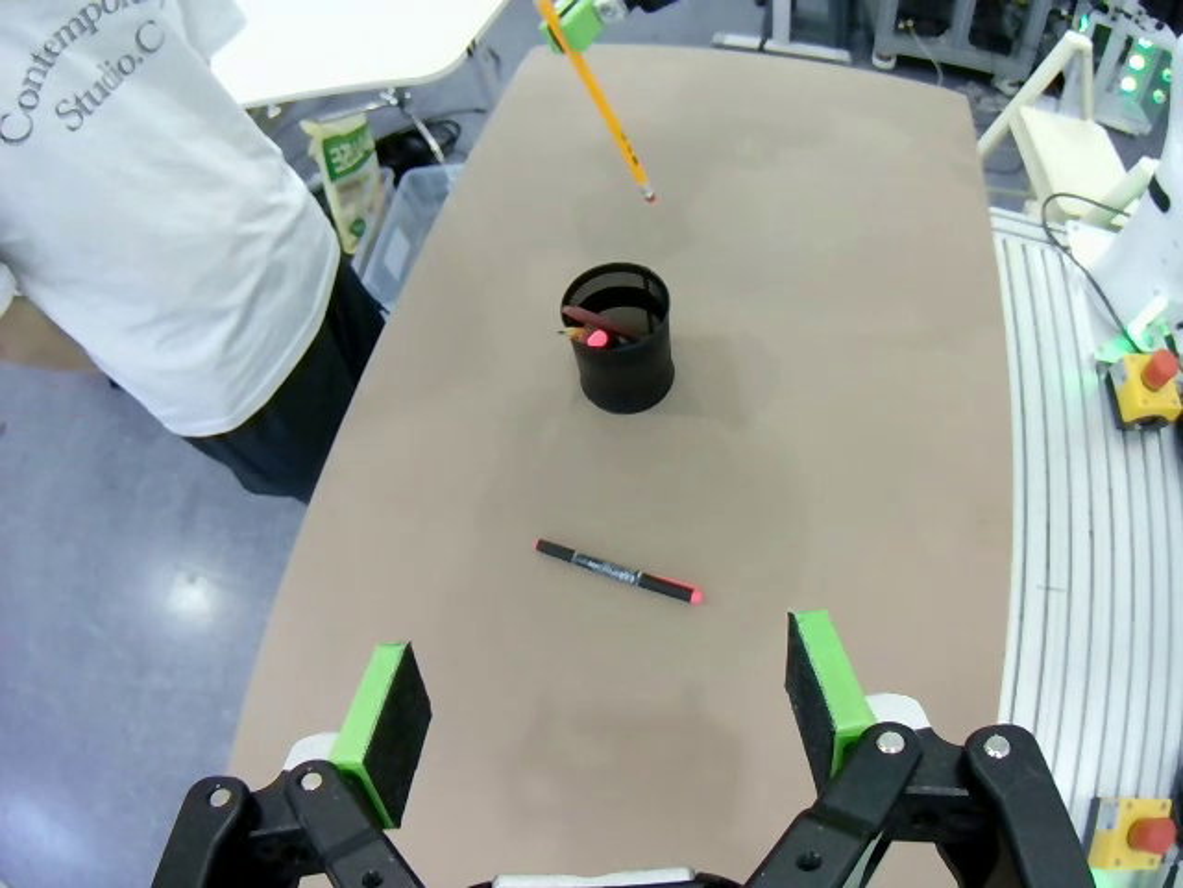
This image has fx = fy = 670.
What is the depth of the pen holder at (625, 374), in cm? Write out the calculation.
Actual size ≈ 12.4 cm
Edges: (605, 265), (643, 409)
Size in pixels = √((643 - 605)² + (409 - 265)²) = 149 px
Distance from the camera = focal length × actual size / size in pixels = 670 × 12.4 / 149 = 55.8 cm
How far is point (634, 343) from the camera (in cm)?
50.3
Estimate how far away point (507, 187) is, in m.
0.707
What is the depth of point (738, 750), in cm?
44.7
